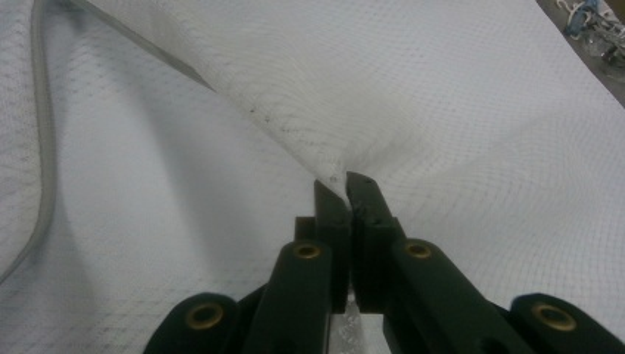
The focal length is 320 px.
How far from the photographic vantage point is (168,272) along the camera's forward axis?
15.2 cm

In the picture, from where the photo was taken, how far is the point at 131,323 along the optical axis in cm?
14.1

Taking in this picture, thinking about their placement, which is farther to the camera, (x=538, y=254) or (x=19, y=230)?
(x=538, y=254)

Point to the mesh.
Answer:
(413, 96)

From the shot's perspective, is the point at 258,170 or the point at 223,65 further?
the point at 258,170

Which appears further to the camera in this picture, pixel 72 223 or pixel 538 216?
pixel 538 216

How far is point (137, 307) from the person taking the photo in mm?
144

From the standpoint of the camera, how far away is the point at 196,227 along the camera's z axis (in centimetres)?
16.3

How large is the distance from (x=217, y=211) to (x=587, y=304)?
246 mm

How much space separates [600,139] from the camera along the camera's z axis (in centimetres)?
26.8

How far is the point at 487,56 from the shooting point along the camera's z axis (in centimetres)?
27.2

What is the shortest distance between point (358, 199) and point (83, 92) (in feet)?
0.551

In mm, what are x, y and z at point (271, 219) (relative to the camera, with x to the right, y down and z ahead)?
(-21, 23, 172)

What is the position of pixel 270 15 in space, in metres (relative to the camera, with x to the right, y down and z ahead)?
(-0.029, -0.114, 0.226)

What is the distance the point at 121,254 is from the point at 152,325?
3.6 cm

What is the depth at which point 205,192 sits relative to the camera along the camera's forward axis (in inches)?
6.68

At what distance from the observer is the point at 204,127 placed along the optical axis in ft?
0.589

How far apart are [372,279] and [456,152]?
0.182m
